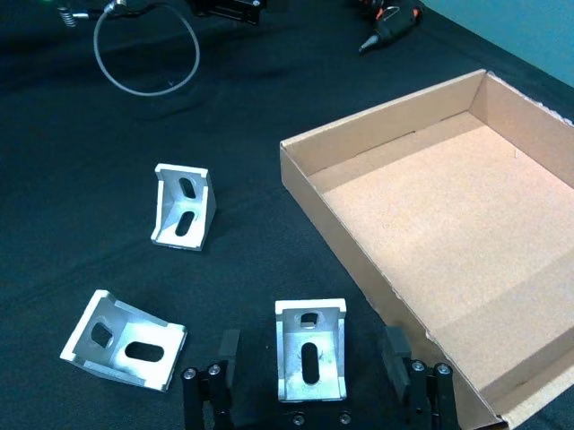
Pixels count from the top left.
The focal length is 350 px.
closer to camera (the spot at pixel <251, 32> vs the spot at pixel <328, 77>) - The spot at pixel <328, 77>
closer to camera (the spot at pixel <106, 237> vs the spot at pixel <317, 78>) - The spot at pixel <106, 237>
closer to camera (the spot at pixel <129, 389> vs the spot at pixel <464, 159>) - The spot at pixel <129, 389>
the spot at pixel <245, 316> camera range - 21.1 cm
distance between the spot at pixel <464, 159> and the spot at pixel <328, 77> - 16.0 cm
